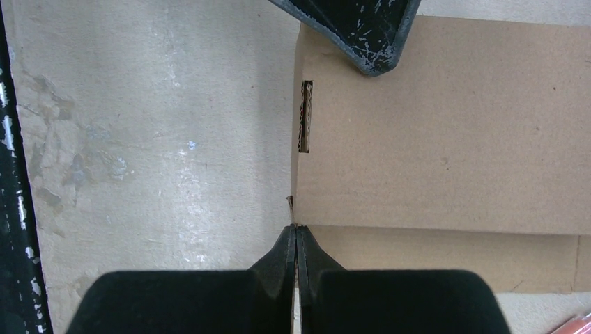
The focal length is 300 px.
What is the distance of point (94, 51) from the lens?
170 mm

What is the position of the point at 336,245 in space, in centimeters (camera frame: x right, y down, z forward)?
(2.0, 4.2, 17.1)

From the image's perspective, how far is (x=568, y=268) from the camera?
0.590 ft

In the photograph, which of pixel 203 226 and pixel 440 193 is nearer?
pixel 440 193

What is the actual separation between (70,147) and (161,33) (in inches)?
3.32

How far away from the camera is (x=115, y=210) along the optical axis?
177 millimetres

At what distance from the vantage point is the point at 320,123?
124 mm

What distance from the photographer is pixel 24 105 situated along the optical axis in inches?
6.73

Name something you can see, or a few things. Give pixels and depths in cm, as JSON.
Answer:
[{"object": "box", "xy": [446, 139], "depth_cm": 12.8}]

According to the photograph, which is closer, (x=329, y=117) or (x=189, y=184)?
(x=329, y=117)

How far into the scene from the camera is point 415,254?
176mm

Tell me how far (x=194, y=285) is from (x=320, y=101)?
10.0cm

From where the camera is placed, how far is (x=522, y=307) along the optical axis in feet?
0.621

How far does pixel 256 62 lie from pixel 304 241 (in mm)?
109

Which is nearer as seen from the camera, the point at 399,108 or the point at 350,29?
the point at 350,29

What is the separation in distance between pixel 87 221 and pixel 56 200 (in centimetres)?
2.2

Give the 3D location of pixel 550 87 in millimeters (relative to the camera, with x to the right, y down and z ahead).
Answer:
(109, -37, 131)

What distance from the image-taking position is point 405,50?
12.4cm
